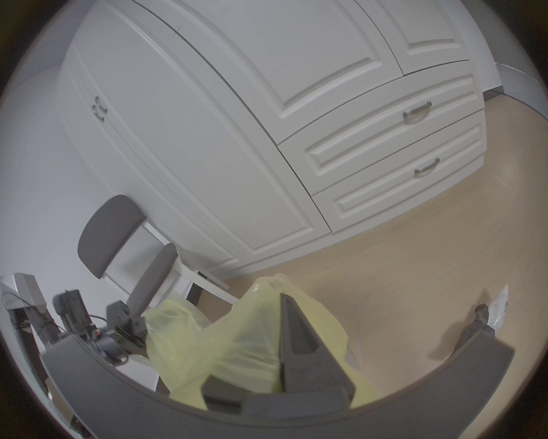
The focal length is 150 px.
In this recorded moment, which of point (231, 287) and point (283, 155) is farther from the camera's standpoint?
point (231, 287)

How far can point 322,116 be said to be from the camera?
11.93 inches

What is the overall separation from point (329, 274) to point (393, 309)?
9.89 inches

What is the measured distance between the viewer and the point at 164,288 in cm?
31.9

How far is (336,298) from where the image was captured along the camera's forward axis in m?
0.432

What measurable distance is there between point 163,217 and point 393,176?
35.45 inches

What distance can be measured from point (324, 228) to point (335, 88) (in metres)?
0.433

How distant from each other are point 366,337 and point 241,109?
0.678 metres

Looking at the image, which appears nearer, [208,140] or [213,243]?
[208,140]

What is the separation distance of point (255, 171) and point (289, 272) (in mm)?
455

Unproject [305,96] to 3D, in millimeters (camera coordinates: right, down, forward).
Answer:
(75, -287, 279)

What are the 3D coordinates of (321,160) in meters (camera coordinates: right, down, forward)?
(0.131, -0.161, 0.373)

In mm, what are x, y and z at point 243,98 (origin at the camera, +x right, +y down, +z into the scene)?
(-72, -293, 291)

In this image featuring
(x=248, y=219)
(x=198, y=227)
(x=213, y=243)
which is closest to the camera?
(x=248, y=219)

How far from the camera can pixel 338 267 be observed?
0.510 m

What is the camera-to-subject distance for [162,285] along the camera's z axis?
31.4 cm

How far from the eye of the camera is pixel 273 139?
35.3 cm

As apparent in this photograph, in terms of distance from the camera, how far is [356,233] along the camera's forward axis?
0.542m

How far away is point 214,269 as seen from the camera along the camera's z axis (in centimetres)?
80.1

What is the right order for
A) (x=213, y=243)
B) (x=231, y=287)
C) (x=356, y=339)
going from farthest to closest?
(x=231, y=287) → (x=213, y=243) → (x=356, y=339)

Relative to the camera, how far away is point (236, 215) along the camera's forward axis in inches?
20.82

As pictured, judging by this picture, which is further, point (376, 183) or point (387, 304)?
point (376, 183)

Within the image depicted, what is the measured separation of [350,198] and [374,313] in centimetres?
35.5
